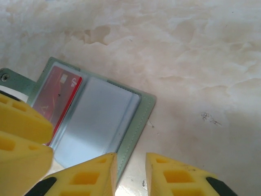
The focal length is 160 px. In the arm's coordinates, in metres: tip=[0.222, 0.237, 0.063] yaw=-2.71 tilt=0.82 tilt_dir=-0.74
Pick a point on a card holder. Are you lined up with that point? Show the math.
Card holder: at (106, 122)
Spot straight below the gripper: (154, 155)
Error right in the image ≈ -0.044 m
Error up in the image ≈ 0.030 m
Image right, in the arm's axes = (cos(yaw), sin(yaw)) = (cos(-2.71), sin(-2.71)) = (-0.908, -0.418)
Image up, in the arm's axes = (-sin(yaw), cos(yaw)) = (0.418, -0.908)
Move = error right × image right + error up × image up = -0.044 × (-0.908, -0.418) + 0.030 × (0.418, -0.908) = (0.052, -0.009) m
New position = tip + move = (0.222, 0.237) + (0.052, -0.009) = (0.274, 0.228) m
Distance to move = √(0.052² + (-0.009)²) = 0.053 m
Lined up (within 0.02 m)? 0.053 ≥ 0.02, so no
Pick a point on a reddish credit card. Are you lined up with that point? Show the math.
Reddish credit card: at (57, 100)
Spot straight below the gripper: (154, 155)
Error right in the image ≈ -0.110 m
Error up in the image ≈ 0.060 m
Image right, in the arm's axes = (cos(yaw), sin(yaw)) = (cos(-2.71), sin(-2.71)) = (-0.908, -0.418)
Image up, in the arm's axes = (-sin(yaw), cos(yaw)) = (0.418, -0.908)
Move = error right × image right + error up × image up = -0.110 × (-0.908, -0.418) + 0.060 × (0.418, -0.908) = (0.125, -0.009) m
New position = tip + move = (0.222, 0.237) + (0.125, -0.009) = (0.347, 0.228) m
Distance to move = √(0.125² + (-0.009)²) = 0.125 m
Lined up (within 0.02 m)? 0.125 ≥ 0.02, so no
